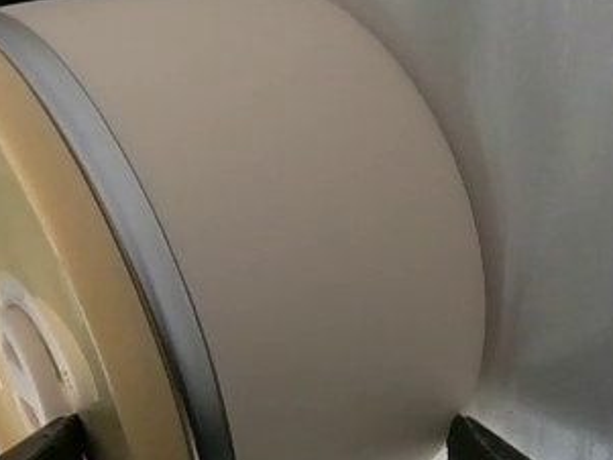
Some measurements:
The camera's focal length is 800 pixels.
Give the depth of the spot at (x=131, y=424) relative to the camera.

Approx. 10.5 cm.

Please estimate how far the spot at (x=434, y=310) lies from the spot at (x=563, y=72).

Approx. 4.0 cm.

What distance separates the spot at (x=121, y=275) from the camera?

Approx. 10.3 cm.

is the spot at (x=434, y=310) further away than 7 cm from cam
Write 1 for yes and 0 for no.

1

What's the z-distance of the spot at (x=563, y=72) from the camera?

Approx. 12.0 cm.

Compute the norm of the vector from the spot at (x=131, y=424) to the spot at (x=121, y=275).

Approx. 2.0 cm.

